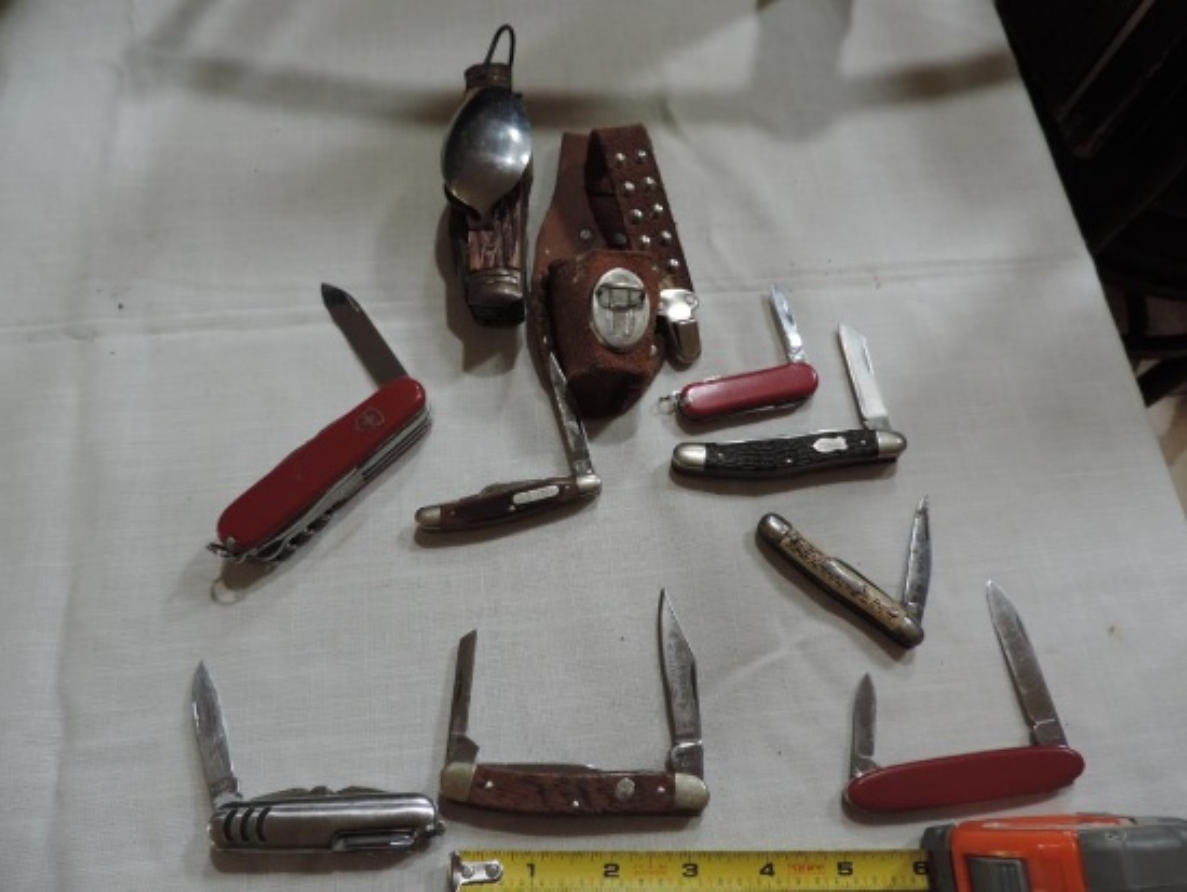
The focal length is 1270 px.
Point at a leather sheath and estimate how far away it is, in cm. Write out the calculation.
Location: (598, 245)
Opposite edges: (601, 415), (609, 128)
Apparent size = sqrt((609 - 601)^2 + (415 - 128)^2) = 287 px
Real size ≈ 11.8 cm
Distance = focal length * real size / apparent size = 1270 * 11.8 / 287 = 52.2 cm
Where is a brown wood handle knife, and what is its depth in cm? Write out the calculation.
Location: (572, 789)
Opposite edges: (441, 782), (706, 795)
Apparent size = sqrt((706 - 441)^2 + (795 - 782)^2) = 265 px
Real size ≈ 9.1 cm
Distance = focal length * real size / apparent size = 1270 * 9.1 / 265 = 43.6 cm
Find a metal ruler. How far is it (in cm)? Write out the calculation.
Location: (687, 871)
Opposite edges: (449, 871), (924, 871)
Apparent size = 924 - 449 = 475 px
Real size ≈ 15.9 cm
Distance = focal length * real size / apparent size = 1270 * 15.9 / 475 = 42.5 cm
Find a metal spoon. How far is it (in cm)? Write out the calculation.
Location: (486, 150)
Opposite edges: (469, 208), (503, 87)
Apparent size = sqrt((503 - 469)^2 + (208 - 87)^2) = 126 px
Real size ≈ 5.1 cm
Distance = focal length * real size / apparent size = 1270 * 5.1 / 126 = 51.4 cm
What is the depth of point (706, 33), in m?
0.602
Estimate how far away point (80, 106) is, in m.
0.569
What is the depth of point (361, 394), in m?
0.506
